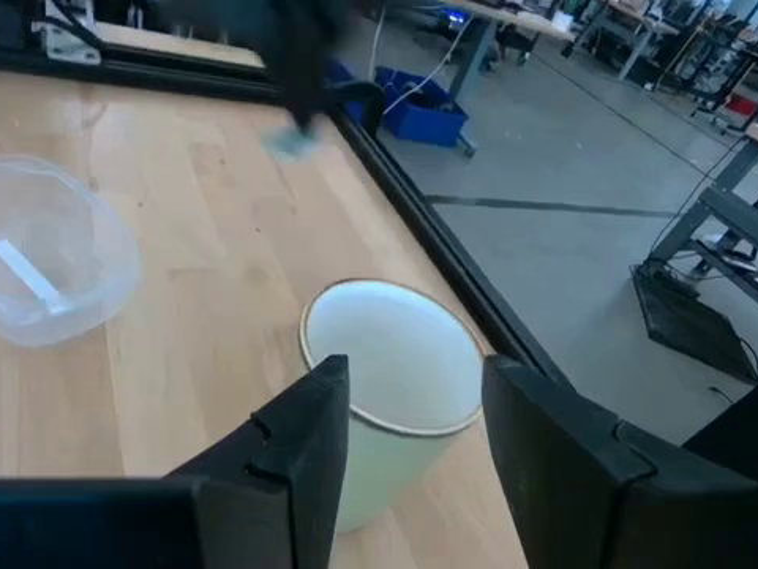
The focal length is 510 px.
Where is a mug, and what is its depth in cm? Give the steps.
Location: (373, 321)
Endpoints: (377, 281), (417, 477)
Size in the image = √((417 − 377)² + (477 − 281)²) = 200 px
Actual size ≈ 9.7 cm
Distance = focal length × actual size ÷ size in the image = 510 × 9.7 ÷ 200 = 24.7 cm
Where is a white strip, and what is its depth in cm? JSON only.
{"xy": [16, 261], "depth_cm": 34.3}
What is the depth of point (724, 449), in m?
1.364
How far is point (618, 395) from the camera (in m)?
1.840
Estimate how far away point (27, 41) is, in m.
0.519
